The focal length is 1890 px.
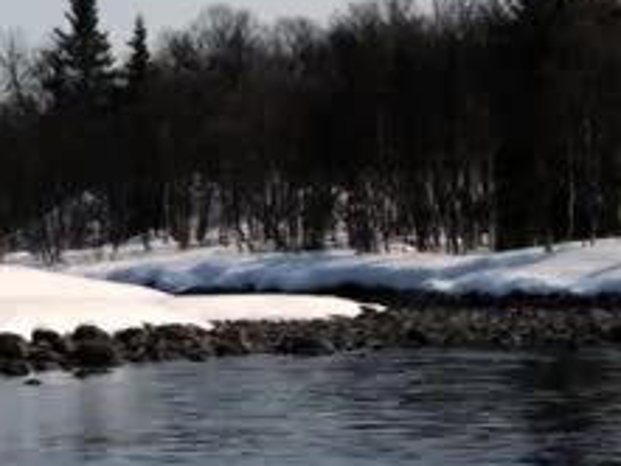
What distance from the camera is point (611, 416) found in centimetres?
2162

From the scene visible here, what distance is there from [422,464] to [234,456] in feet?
6.37

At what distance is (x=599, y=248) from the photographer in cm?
6038

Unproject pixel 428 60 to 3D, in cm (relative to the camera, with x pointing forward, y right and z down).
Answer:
(7899, 488, -717)

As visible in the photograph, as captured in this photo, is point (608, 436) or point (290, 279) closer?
point (608, 436)

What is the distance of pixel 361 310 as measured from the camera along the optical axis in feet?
144

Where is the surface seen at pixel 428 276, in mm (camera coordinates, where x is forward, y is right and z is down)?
(62300, 3841, 1422)

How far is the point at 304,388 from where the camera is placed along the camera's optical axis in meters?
25.9

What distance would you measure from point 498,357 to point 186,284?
42608mm

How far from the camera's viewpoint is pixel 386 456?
17.7 meters

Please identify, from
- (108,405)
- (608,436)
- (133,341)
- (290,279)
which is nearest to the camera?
(608,436)

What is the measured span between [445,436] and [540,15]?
5534cm

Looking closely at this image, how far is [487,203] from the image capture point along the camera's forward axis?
76.6 meters

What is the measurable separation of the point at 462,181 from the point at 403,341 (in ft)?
144

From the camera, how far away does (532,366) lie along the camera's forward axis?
30.1 meters

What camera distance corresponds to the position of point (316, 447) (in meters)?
18.6

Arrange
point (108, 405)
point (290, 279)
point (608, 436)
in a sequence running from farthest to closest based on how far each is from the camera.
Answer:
point (290, 279), point (108, 405), point (608, 436)

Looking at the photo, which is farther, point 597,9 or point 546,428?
point 597,9

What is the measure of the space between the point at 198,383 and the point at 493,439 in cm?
849

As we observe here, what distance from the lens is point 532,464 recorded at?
56.0 feet

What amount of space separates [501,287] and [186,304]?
2009 cm

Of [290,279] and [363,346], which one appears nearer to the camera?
[363,346]

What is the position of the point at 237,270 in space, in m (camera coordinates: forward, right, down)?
(72.51, -2.80, 1.45)
